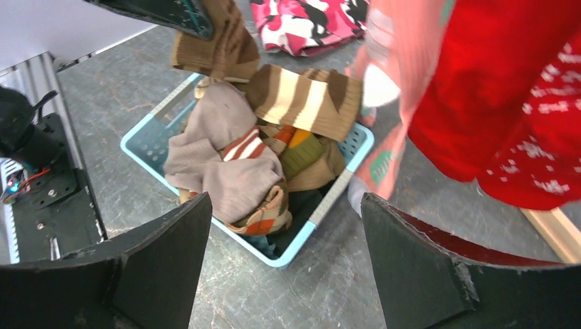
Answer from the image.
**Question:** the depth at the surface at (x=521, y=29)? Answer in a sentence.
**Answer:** Looking through the camera, the surface at (x=521, y=29) is about 0.152 metres away.

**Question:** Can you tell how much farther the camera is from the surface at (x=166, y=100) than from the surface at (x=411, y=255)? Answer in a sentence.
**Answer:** From the camera, the surface at (x=166, y=100) is more distant than the surface at (x=411, y=255) by 0.357 metres.

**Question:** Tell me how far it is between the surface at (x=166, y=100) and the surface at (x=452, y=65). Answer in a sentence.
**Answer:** The direct distance between the surface at (x=166, y=100) and the surface at (x=452, y=65) works out to 0.390 metres.

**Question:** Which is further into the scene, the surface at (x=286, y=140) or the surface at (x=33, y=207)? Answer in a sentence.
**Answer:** Out of the surface at (x=286, y=140) and the surface at (x=33, y=207), the one further from the camera is the surface at (x=33, y=207).

